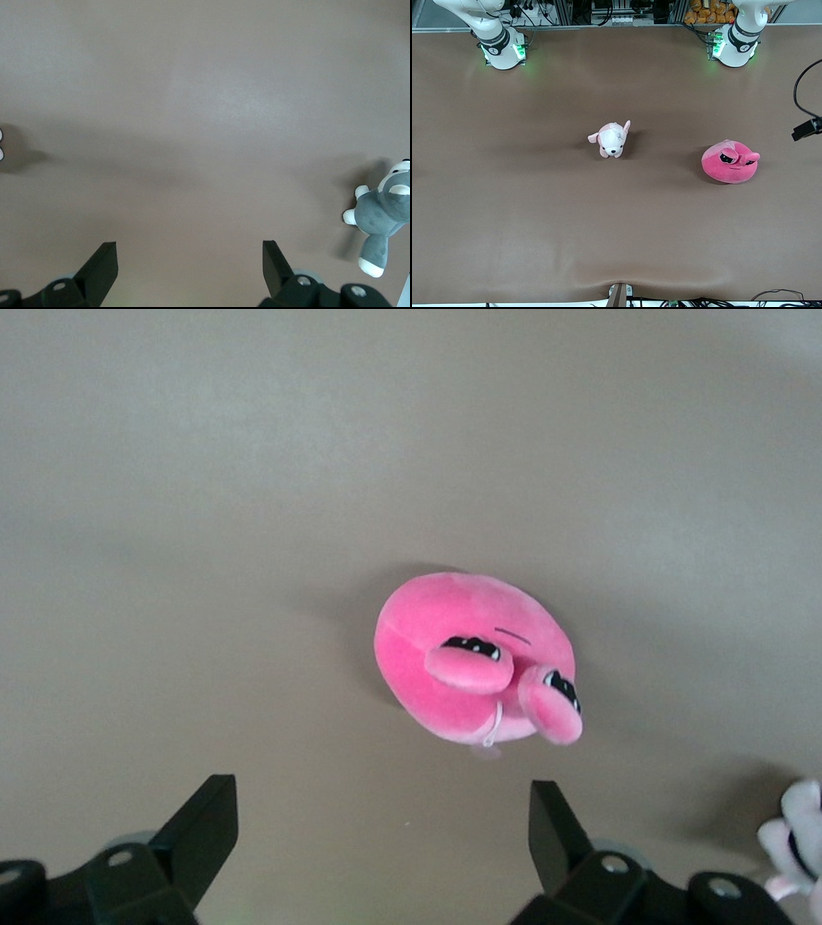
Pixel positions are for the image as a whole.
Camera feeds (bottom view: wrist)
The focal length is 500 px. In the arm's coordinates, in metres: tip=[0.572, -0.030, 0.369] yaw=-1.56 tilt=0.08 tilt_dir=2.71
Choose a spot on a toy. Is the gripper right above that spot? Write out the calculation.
Toy: pixel (475, 657)
Going straight down, the gripper lands at: (412, 654)
Gap right in the image ≈ 0.046 m
Gap up in the image ≈ 0.011 m
Image right, in the arm's axes = (cos(yaw), sin(yaw)) = (cos(-1.56), sin(-1.56)) = (0.011, -1.000)
Image up, in the arm's axes = (-sin(yaw), cos(yaw)) = (1.000, 0.011)
Move = gap right × image right + gap up × image up = 0.046 × (0.011, -1.000) + 0.011 × (1.000, 0.011) = (0.012, -0.046) m
Goal = tip + move = (0.572, -0.030) + (0.012, -0.046) = (0.584, -0.076) m
Distance to move = √(0.012² + (-0.046)²) = 0.048 m
Lined up (within 0.02 m)? 0.048 ≥ 0.02, so no
